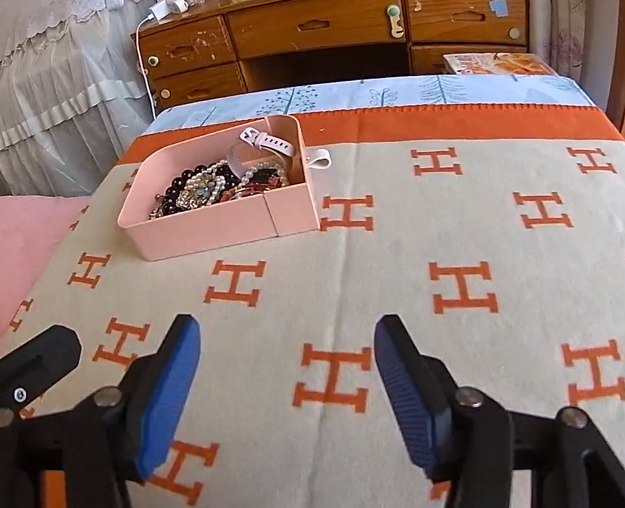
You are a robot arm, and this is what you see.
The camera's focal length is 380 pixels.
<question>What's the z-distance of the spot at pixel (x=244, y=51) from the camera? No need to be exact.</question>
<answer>39 in</answer>
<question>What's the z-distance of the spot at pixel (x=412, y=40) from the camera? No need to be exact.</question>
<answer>34 in</answer>
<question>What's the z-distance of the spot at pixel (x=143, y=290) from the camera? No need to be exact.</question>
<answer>12 in</answer>
